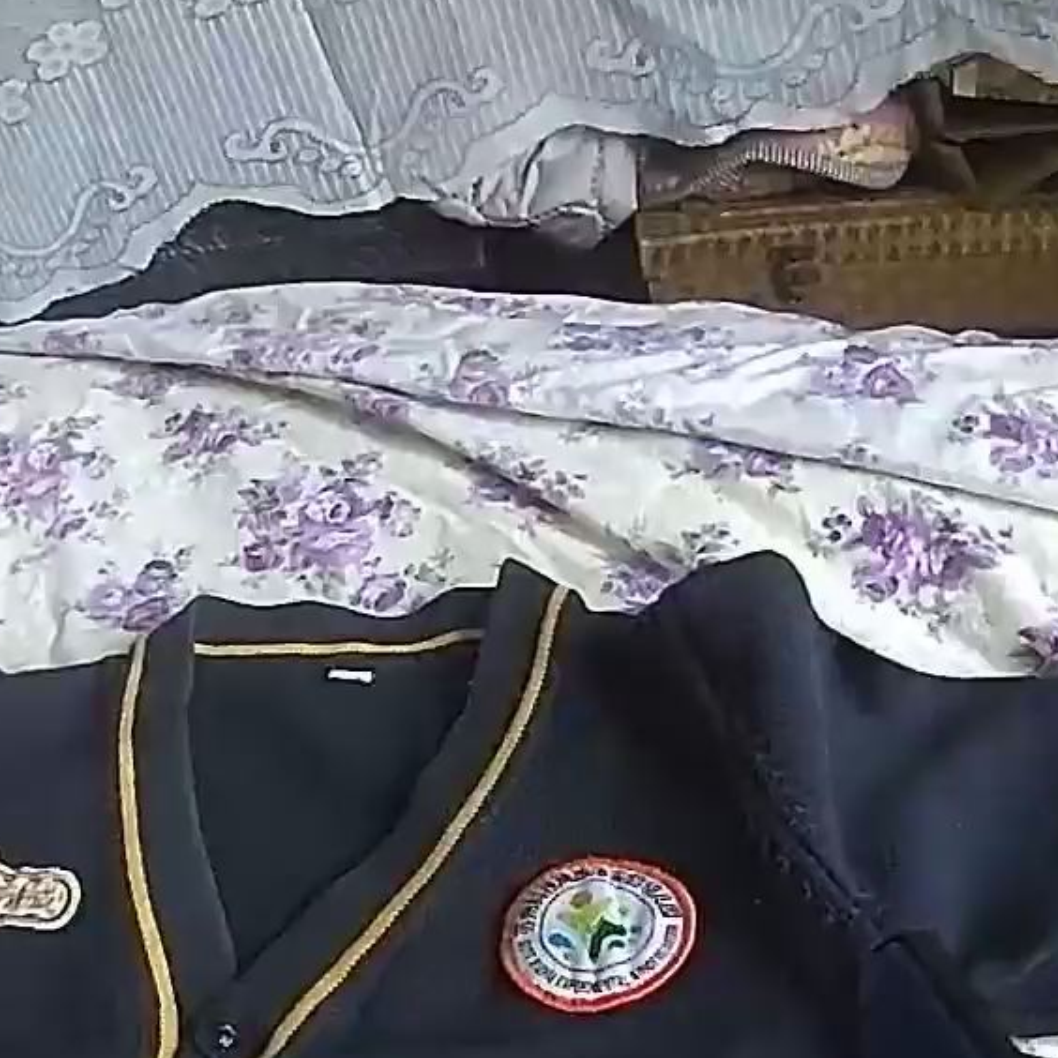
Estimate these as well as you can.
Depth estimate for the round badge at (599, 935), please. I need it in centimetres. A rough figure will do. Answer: 28 centimetres
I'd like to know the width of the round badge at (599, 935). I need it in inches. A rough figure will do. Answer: 2 inches
